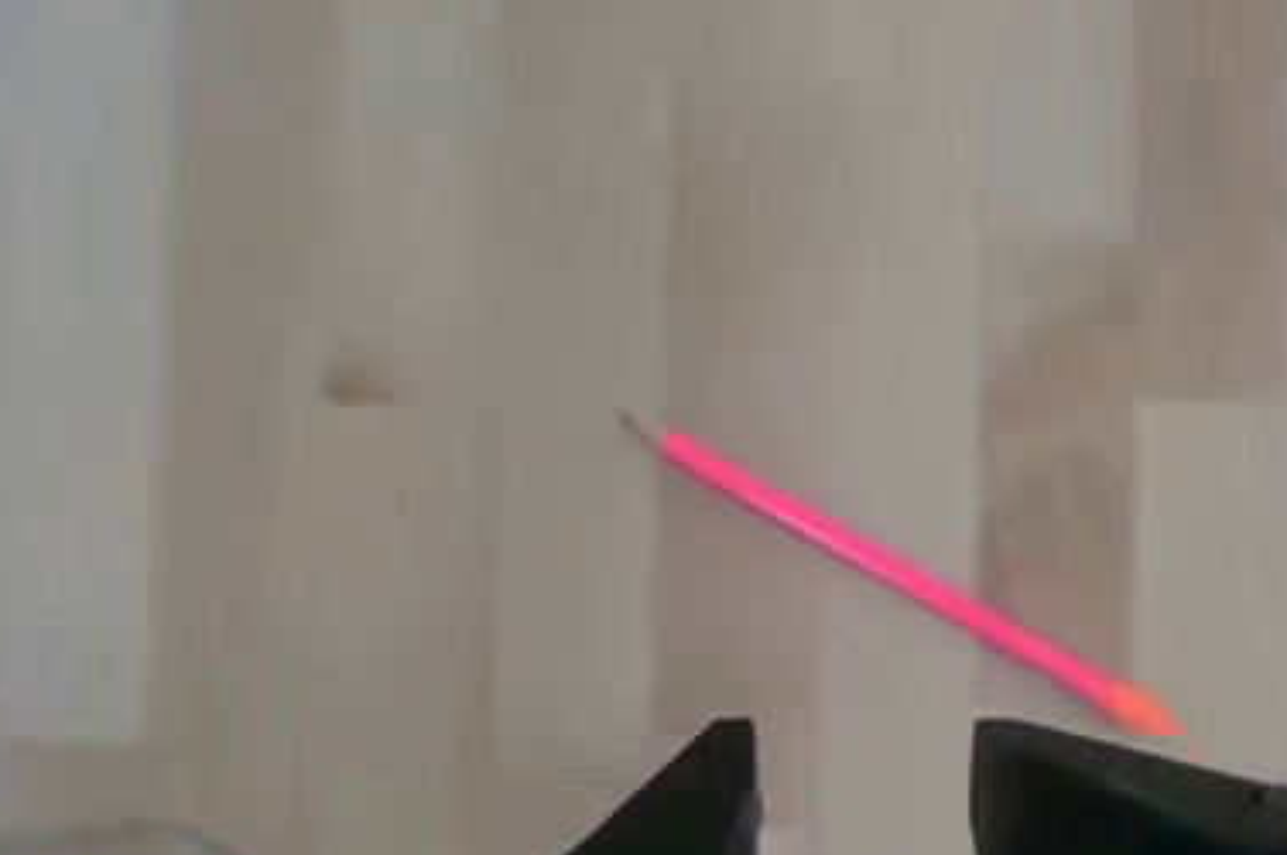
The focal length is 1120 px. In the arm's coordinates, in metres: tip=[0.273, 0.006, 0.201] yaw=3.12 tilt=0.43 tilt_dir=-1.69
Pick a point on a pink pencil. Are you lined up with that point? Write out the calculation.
Pink pencil: at (1117, 699)
Where the gripper would land: (744, 700)
Offset right in the picture ~ 0.112 m
Offset up in the picture ~ 0.000 m
Picture right, in the arm's axes = (cos(yaw), sin(yaw)) = (cos(3.12), sin(3.12)) = (-1.000, 0.022)
Picture up, in the arm's axes = (-sin(yaw), cos(yaw)) = (-0.022, -1.000)
Move = offset right * picture right + offset up * picture up = 0.112 * (-1.000, 0.022) + 0.000 * (-0.022, -1.000) = (-0.112, 0.002) m
New position = tip + move = (0.273, 0.006) + (-0.112, 0.002) = (0.161, 0.008) m
Distance to move = sqrt((-0.112)**2 + 0.002**2) = 0.112 m
Lined up (within 0.02 m)? 0.112 >= 0.02, so no
